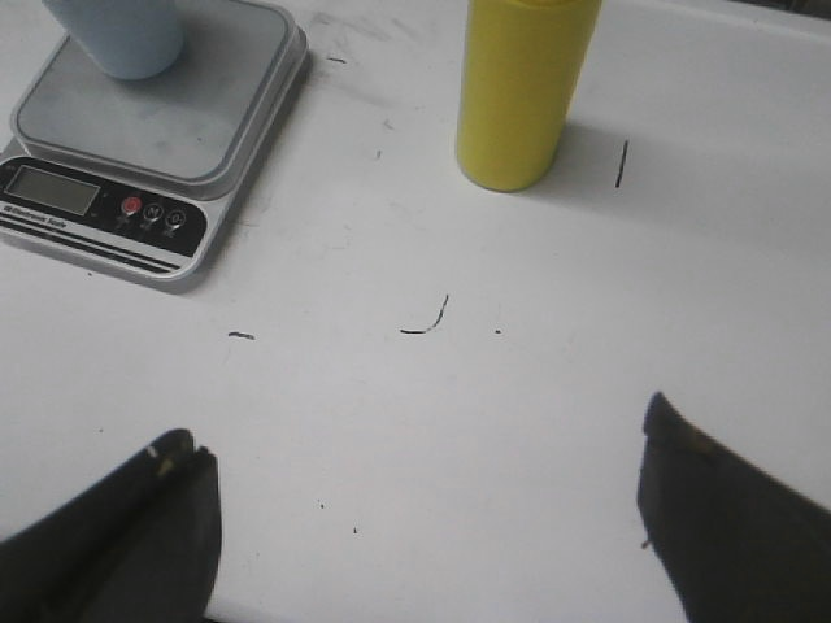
Left/right direction to push the scale at (125, 174) to the cup: right.
The vertical direction in the picture that takes the cup to the scale at (125, 174) is down.
